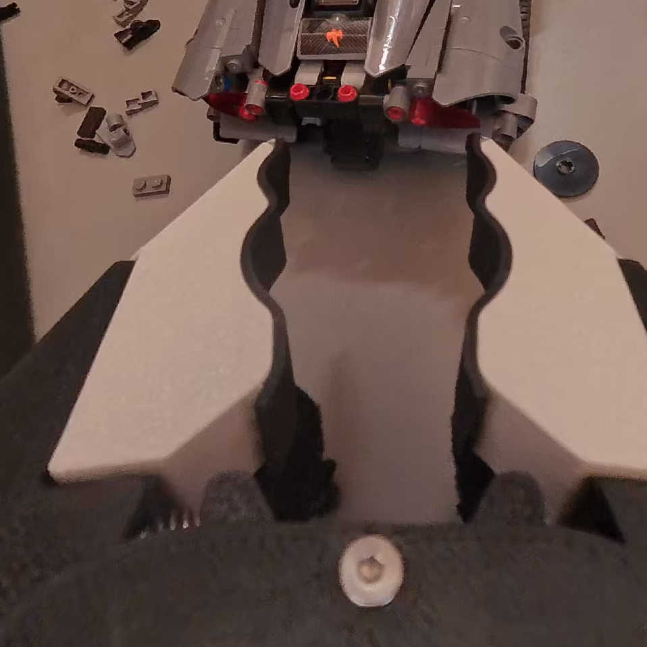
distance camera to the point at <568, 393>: 71 millimeters
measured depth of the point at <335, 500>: 198 millimeters
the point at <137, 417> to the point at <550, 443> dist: 50 millimeters
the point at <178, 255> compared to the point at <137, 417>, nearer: The point at <137, 417>
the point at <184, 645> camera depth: 54 millimeters
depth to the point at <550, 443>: 67 millimeters
